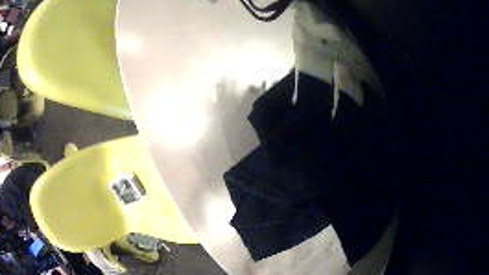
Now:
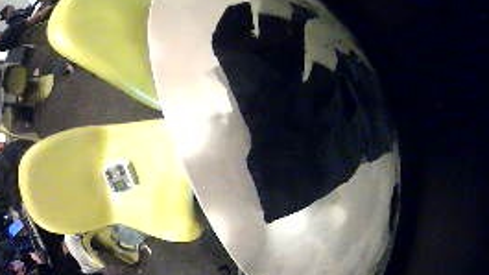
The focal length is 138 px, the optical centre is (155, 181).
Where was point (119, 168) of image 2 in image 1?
[124, 182]
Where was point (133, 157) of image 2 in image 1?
[137, 170]
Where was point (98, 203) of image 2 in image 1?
[111, 217]
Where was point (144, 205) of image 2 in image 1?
[154, 214]
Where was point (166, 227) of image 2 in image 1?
[179, 231]
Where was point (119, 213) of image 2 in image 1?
[131, 224]
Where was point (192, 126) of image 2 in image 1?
[181, 174]
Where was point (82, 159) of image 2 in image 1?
[87, 180]
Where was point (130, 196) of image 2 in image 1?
[139, 207]
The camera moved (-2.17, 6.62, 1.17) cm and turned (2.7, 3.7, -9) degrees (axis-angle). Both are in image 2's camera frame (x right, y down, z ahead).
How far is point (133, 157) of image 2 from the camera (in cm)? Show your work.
Same point in image 1: (137, 170)
Lens distortion: small
With the camera's turn undone = (137, 170) rotated by (-2.7, -3.7, 9) degrees = (129, 173)
Parallax in y = 173 - 157 = 16 px
Pixels from centre = 173 - 181 = -8 px
Depth = (focal length * move down - pixels from centre * move ahead) / parallax = (138 * 6.62 - (-8) * 1.17) / 16 = (913.56 - (-9.36)) / 16 = 922.92 / 16 = 57.7 cm
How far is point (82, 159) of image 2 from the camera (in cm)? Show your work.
Same point in image 1: (87, 180)
Lens distortion: too large to triangulate
Estimated depth ~ 56.1 cm
